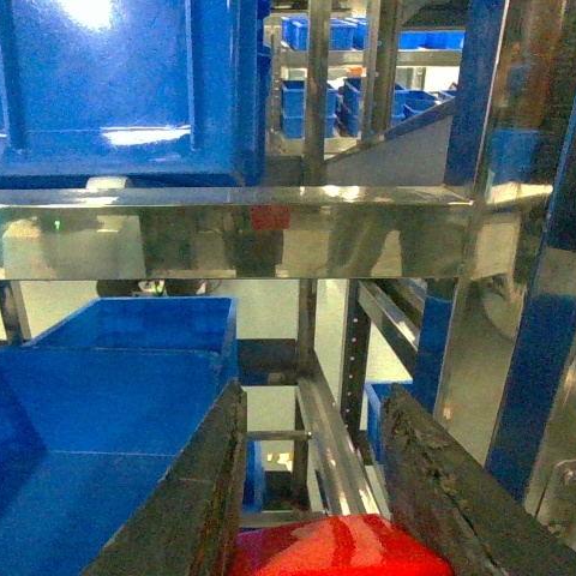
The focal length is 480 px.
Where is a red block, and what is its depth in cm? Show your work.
Position in the image: (339, 545)
Edges: (235, 544), (424, 544)
Span in pixels = 424 - 235 = 189 px
Physical span ≈ 3.0 cm
Distance from the camera = focal length × physical span / span in pixels = 480 × 3.0 / 189 = 7.6 cm
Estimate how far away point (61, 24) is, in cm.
25.5
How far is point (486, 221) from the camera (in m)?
0.226
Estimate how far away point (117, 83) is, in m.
0.263
